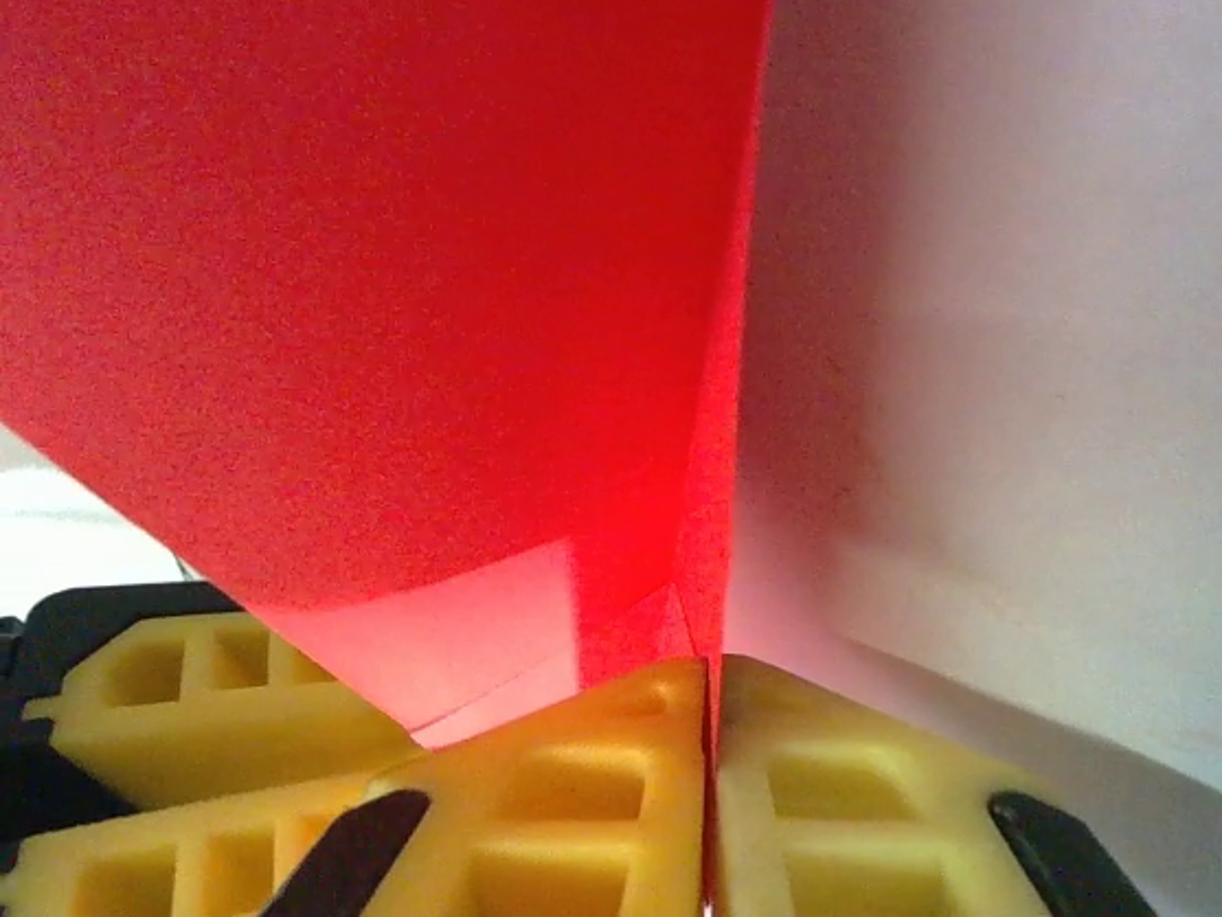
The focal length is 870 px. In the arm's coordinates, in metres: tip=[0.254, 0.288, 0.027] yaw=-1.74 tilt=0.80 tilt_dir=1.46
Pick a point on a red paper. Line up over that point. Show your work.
Red paper: at (450, 301)
Spot straight below the gripper: (807, 623)
Offset right in the picture ≈ -0.031 m
Offset up in the picture ≈ 0.040 m
Picture right, in the arm's axes = (cos(yaw), sin(yaw)) = (cos(-1.74), sin(-1.74)) = (-0.168, -0.986)
Picture up, in the arm's axes = (-sin(yaw), cos(yaw)) = (0.986, -0.168)
Move = offset right × picture right + offset up × picture up = -0.031 × (-0.168, -0.986) + 0.040 × (0.986, -0.168) = (0.045, 0.024) m
Target = tip + move = (0.254, 0.288) + (0.045, 0.024) = (0.299, 0.312) m
Distance to move = √(0.045² + 0.024²) = 0.051 m
Lined up before the move (within 0.02 m)? 0.051 ≥ 0.02, so no
